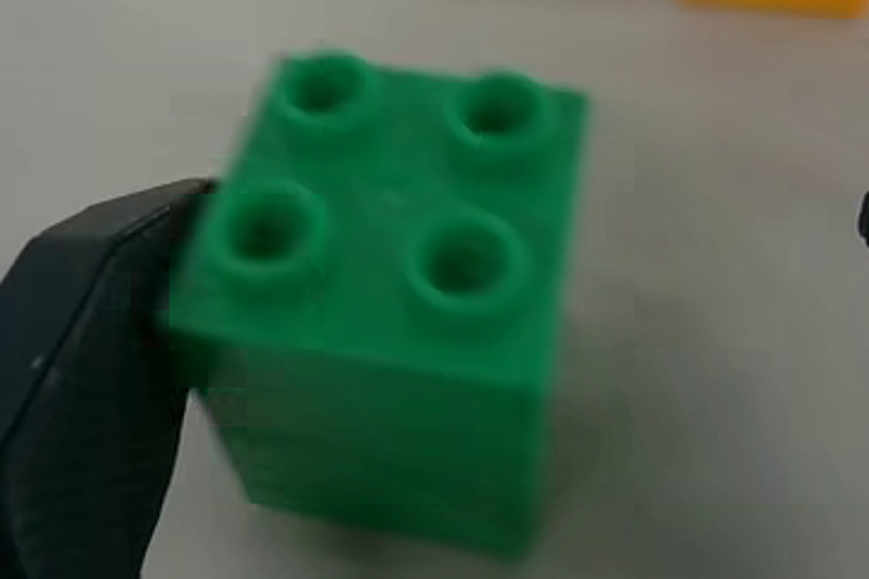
### Can I get the width of the green cube @ (395,289)? Reply in plain English.
The green cube @ (395,289): about 3 centimeters.

### How long is the green cube @ (395,289)? Reply in plain English.
About 5 centimeters, I think.

